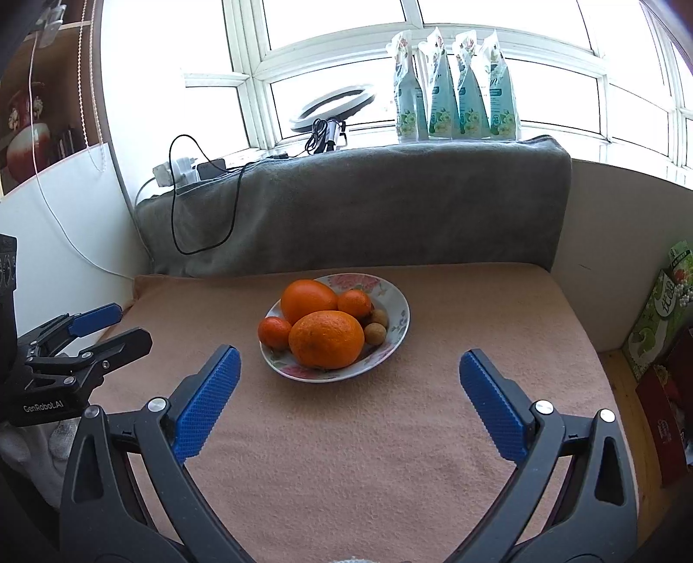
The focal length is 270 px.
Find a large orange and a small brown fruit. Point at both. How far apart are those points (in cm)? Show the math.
Large orange: at (325, 339), depth ≈ 23.5 cm
Small brown fruit: at (374, 333), depth ≈ 27.1 cm
Offset across the image ≈ 4.7 cm
Depth offset = 27.1 − 23.5 = 3.6 cm
Straight-line distance = √(offset across the image² + depth offset²) = √(4.7² + 3.6²) = 5.9 cm
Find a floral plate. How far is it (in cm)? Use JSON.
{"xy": [383, 294], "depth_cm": 33.7}
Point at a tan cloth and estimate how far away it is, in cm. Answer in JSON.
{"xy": [383, 466], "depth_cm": 17.6}
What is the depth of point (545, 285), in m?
0.31
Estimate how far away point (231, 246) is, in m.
0.42
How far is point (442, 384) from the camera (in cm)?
23.5
